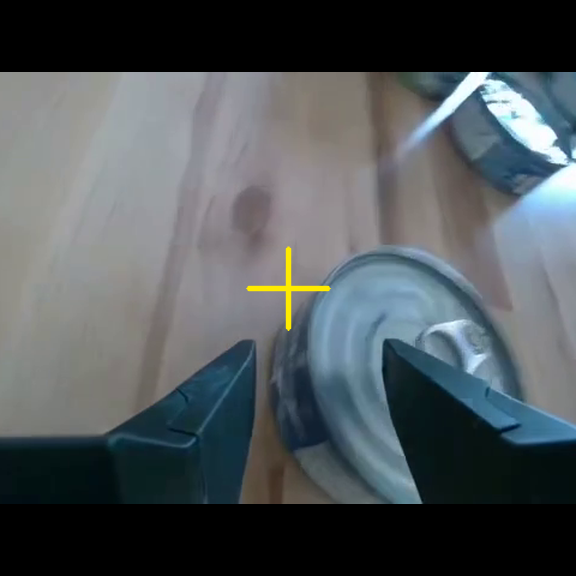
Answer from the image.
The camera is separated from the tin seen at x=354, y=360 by 0.118 meters.
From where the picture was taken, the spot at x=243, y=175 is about 0.171 meters away.
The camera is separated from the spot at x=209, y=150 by 0.169 meters.
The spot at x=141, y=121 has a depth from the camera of 0.160 meters.
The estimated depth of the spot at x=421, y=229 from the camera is 0.209 meters.
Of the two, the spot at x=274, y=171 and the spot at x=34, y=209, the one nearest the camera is the spot at x=34, y=209.
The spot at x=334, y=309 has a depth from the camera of 0.122 meters.
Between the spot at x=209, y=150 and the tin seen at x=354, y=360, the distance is 0.110 meters.
